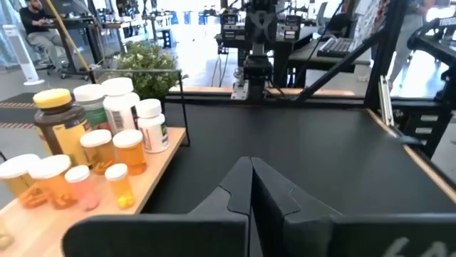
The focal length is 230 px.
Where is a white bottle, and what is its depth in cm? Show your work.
Position in the image: (151, 118)
Opposite edges: (147, 99), (156, 152)
Size in pixels = √((156 - 147)² + (152 - 99)²) = 54 px
Physical size ≈ 10.3 cm
Depth = focal length · physical size / size in pixels = 230 · 10.3 / 54 = 43.9 cm
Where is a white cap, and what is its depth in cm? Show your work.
Position in the image: (127, 138)
Opposite edges: (113, 143), (141, 133)
Size in pixels = √((141 - 113)² + (143 - 133)²) = 30 px
Physical size ≈ 4.5 cm
Depth = focal length · physical size / size in pixels = 230 · 4.5 / 30 = 34.5 cm
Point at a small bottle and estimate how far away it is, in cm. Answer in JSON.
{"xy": [116, 173], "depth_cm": 30.1}
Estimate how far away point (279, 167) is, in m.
0.474
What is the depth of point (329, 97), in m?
0.783
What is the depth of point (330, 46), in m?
1.222
